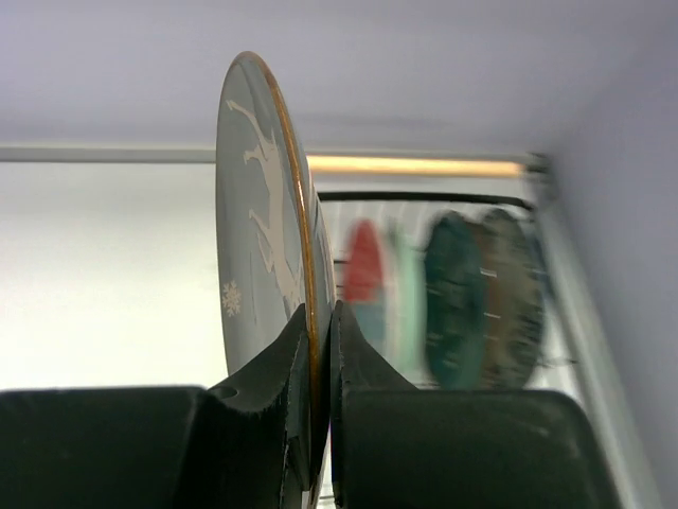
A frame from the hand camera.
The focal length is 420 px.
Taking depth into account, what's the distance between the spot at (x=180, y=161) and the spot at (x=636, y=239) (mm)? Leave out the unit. 643
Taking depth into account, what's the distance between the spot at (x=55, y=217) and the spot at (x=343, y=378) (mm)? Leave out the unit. 618
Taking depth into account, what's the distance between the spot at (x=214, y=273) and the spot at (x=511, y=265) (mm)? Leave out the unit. 364
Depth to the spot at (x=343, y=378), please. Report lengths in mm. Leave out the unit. 81
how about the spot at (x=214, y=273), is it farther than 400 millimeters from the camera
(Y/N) Y
